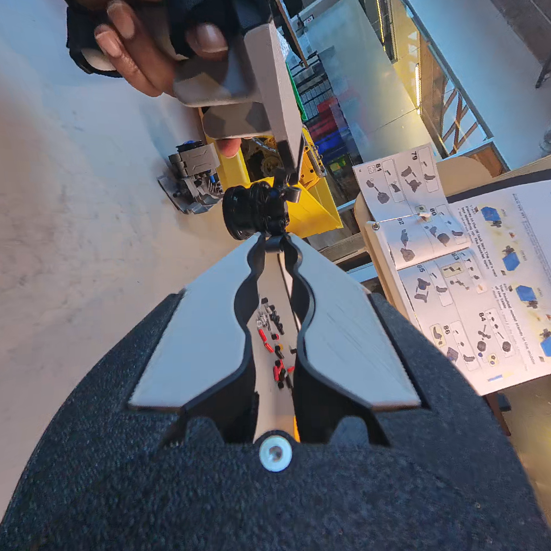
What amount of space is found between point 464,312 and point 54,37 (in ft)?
1.825

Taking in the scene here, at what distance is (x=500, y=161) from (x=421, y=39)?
7.764 ft

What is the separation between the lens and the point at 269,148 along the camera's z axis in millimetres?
427

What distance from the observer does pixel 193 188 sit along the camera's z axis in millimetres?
313

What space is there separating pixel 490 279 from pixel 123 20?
52.4 cm

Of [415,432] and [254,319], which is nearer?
[415,432]

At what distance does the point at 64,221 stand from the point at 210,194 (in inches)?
6.81

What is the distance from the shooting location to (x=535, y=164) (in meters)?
2.127

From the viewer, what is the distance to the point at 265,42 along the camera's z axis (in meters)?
0.129

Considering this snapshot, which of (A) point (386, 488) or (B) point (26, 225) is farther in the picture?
(B) point (26, 225)

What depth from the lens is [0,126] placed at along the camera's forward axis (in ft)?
0.569

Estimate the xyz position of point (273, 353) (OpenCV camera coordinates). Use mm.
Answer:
(-3, 97, 371)

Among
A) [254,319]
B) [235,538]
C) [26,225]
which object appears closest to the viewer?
[235,538]

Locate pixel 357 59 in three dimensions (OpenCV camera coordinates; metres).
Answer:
(1.341, -3.526, 4.604)

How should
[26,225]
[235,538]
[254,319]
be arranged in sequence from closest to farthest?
[235,538] < [26,225] < [254,319]

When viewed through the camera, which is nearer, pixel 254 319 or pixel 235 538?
pixel 235 538

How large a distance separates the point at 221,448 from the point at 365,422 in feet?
0.099

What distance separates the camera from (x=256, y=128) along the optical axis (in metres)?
0.174

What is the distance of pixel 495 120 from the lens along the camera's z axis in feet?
11.490

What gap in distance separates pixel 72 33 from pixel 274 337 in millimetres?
331

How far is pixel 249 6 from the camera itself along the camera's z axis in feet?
0.418

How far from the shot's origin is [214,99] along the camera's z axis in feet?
0.483

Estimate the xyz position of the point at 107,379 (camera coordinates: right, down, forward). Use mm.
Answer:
(-39, 24, 70)
